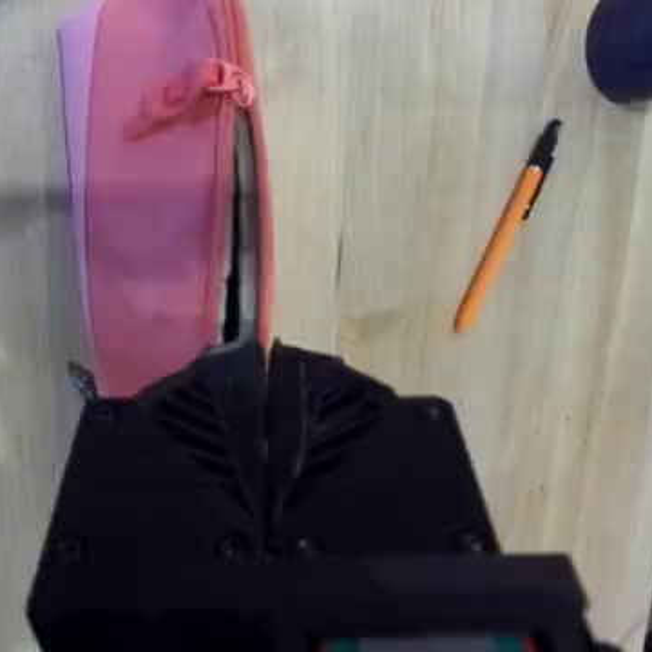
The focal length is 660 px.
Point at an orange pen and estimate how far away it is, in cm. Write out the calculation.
Pixel: (502, 229)
Endpoints: (460, 332), (558, 120)
Size in the image = √((558 − 460)² + (332 − 120)²) = 234 px
Real size ≈ 14.7 cm
Distance = focal length × real size / size in the image = 660 × 14.7 / 234 = 41.5 cm
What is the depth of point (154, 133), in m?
0.26
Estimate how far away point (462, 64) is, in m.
0.39
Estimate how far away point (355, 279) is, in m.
0.40
